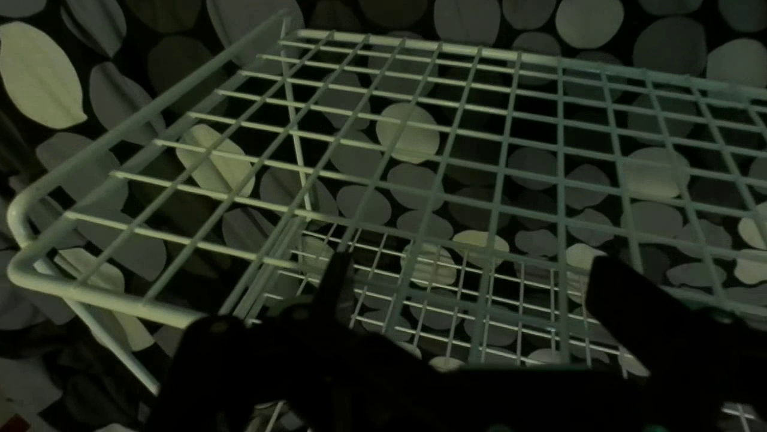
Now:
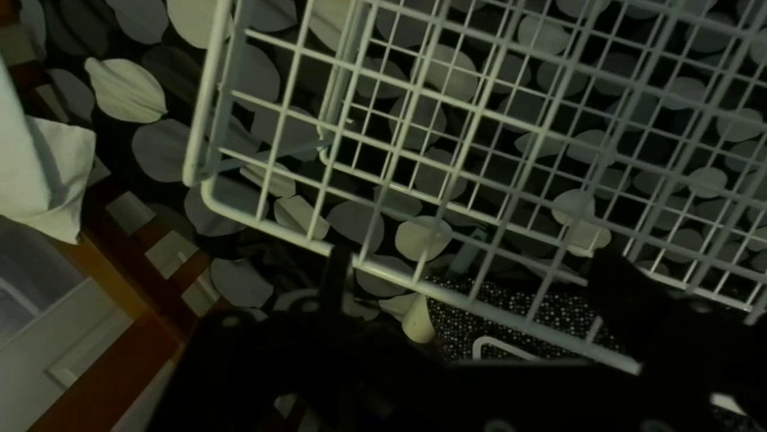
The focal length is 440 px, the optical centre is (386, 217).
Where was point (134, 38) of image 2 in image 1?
out of view
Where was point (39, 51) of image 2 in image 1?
out of view
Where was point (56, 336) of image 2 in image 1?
out of view
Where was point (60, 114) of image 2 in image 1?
out of view
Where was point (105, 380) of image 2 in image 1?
out of view
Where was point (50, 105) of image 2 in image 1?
out of view
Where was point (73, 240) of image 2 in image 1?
out of view
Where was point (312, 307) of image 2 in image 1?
on the gripper
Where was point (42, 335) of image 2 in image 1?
out of view
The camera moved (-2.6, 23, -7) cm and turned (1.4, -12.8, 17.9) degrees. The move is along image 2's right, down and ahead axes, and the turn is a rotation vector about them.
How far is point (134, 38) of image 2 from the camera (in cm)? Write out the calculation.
Same point in image 1: out of view, so can't triangulate
Depth ≈ 59.5 cm
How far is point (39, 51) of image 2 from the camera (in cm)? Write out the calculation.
Same point in image 1: out of view, so can't triangulate
Depth ≈ 64.0 cm
